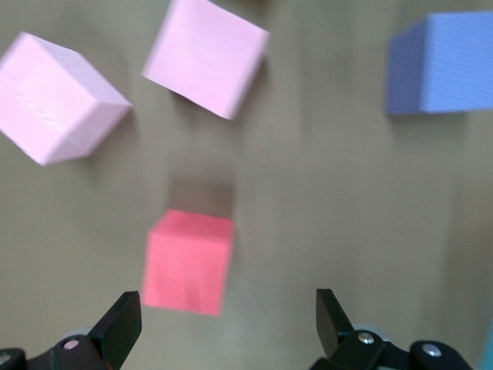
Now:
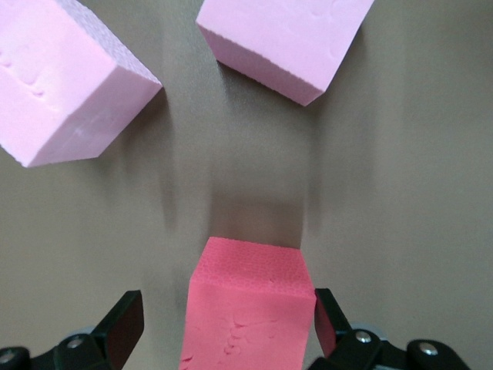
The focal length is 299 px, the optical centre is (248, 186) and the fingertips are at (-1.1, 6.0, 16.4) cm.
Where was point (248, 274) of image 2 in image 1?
[188, 231]
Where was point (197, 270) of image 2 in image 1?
[156, 228]
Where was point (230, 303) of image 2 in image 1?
[175, 249]
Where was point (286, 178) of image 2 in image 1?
[220, 168]
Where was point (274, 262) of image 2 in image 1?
[208, 225]
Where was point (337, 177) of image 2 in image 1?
[254, 167]
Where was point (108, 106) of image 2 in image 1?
[93, 125]
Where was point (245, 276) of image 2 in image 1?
[185, 232]
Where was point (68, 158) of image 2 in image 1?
[67, 158]
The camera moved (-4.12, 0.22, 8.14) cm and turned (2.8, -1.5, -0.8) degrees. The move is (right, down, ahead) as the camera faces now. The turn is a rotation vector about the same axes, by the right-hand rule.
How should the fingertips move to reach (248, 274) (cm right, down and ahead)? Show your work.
Match in image 1: (188, 231)
Lens distortion: small
With the camera's turn undone = (188, 231) rotated by (-2.8, 1.5, 0.8) degrees = (195, 245)
Shift in x = 195 - 248 = -53 px
Pixels from centre = 195 - 248 = -53 px
Depth = (focal length * move right - pixels from centre * move ahead) / shift = (299 * (-4.12) - (-53) * 8.14) / (-53) = (-1231.88 - (-431.42)) / (-53) = -800.46 / (-53) = 15.1 cm
Right of the camera = (x - centre x) * depth / focal length = (248 - 248) * 15.1 / 299 = 0.0 cm
Down from the camera = (y - centre y) * depth / focal length = (274 - 186) * 15.1 / 299 = 4.4 cm
Offset = (right, down, depth) - fingertips = (0.0, 4.4, 15.1) - (-1.1, 6.0, 16.4) = (1.1, -1.6, -1.3) cm
Between the fingers? maybe
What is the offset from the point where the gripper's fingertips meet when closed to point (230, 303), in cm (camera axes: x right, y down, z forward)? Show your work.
Match in image 1: (175, 249)
Lens distortion: small
With the camera's turn undone = (175, 249) rotated by (-2.8, 1.5, 0.8) degrees = (181, 263)
Shift in x = 181 - 230 = -49 px
Pixels from centre = 181 - 248 = -67 px
Depth = (focal length * move right - pixels from centre * move ahead) / shift = (299 * (-4.12) - (-67) * 8.14) / (-49) = (-1231.88 - (-545.38)) / (-49) = -686.5 / (-49) = 14.0 cm
Right of the camera = (x - centre x) * depth / focal length = (230 - 248) * 14.0 / 299 = -0.8 cm
Down from the camera = (y - centre y) * depth / focal length = (303 - 186) * 14.0 / 299 = 5.5 cm
Offset = (right, down, depth) - fingertips = (-0.8, 5.5, 14.0) - (-1.1, 6.0, 16.4) = (0.3, -0.5, -2.4) cm
Between the fingers? yes
